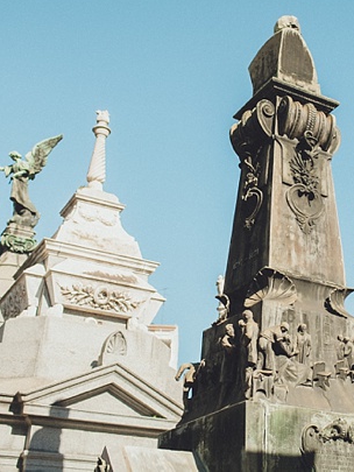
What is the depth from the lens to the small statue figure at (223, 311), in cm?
785.5
